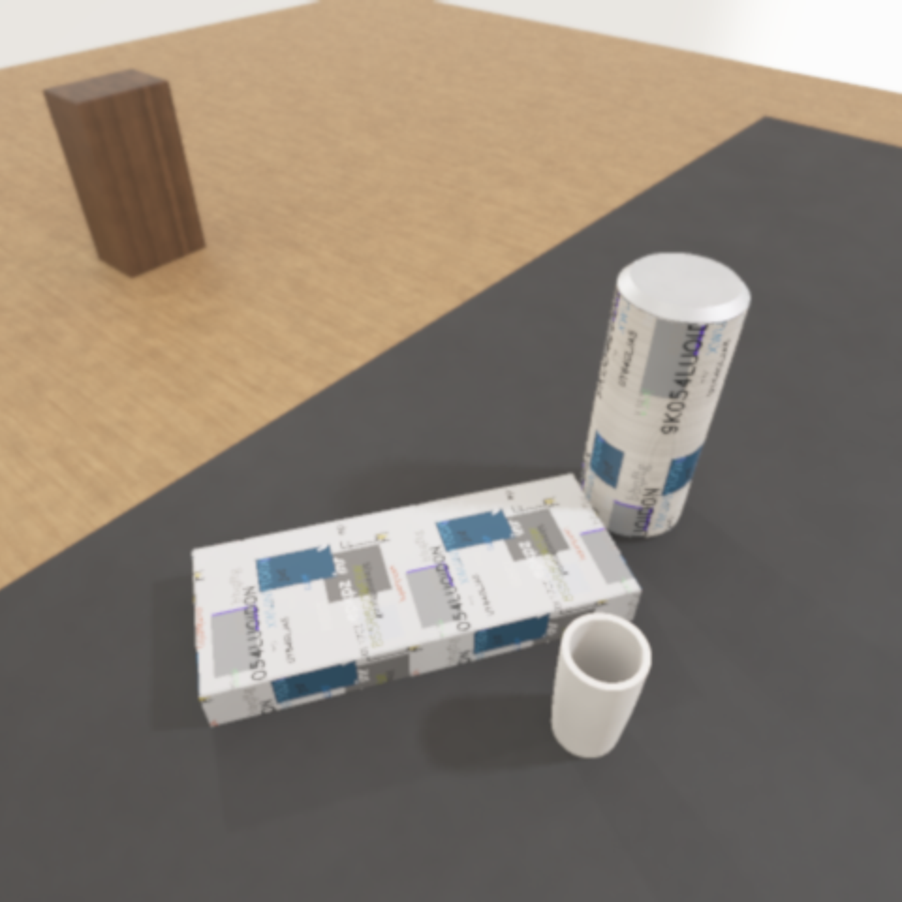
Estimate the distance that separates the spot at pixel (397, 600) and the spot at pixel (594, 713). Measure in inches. Approx. 3.7 in
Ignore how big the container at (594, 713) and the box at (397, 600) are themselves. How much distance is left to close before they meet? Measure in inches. Approx. 1.0 in
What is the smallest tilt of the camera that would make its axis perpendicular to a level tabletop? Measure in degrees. Approx. 48°
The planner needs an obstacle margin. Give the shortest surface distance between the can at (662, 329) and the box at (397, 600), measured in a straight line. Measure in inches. Approx. 0.2 in
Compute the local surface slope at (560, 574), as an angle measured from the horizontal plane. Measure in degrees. Approx. 0°
